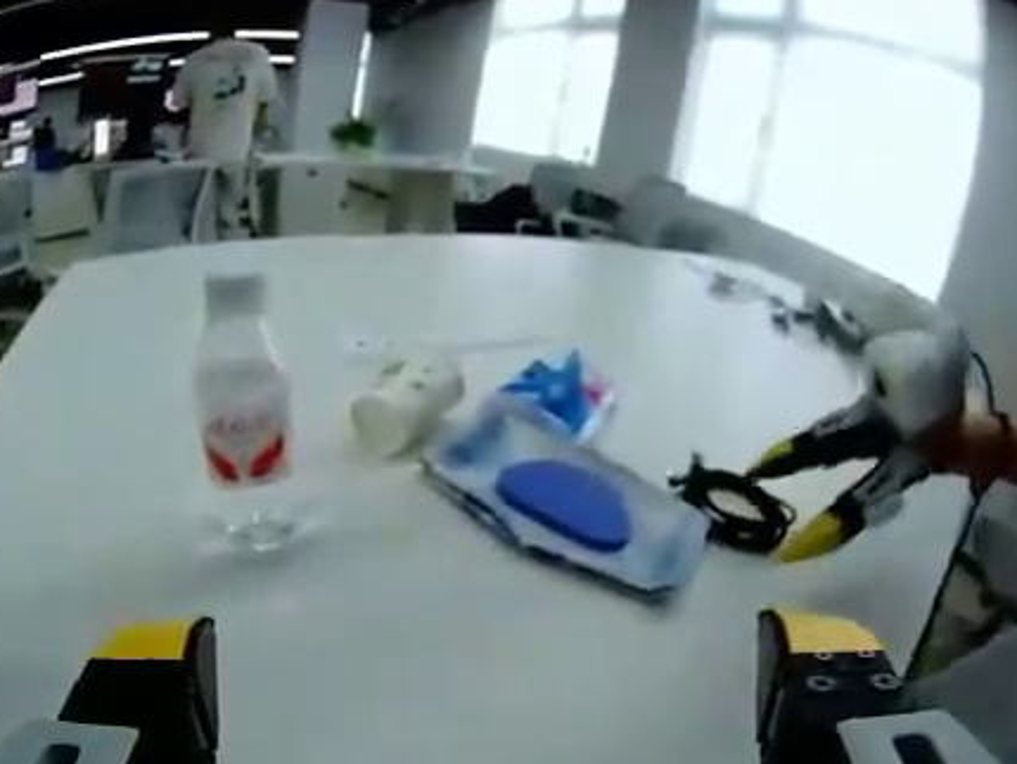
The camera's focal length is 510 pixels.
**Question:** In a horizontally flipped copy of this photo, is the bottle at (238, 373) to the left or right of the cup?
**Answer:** right

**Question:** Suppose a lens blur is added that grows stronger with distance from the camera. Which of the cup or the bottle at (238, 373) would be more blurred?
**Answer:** the cup

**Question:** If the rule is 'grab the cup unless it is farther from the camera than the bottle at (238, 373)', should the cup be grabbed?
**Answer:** no

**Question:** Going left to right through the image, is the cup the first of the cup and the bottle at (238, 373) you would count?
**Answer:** no

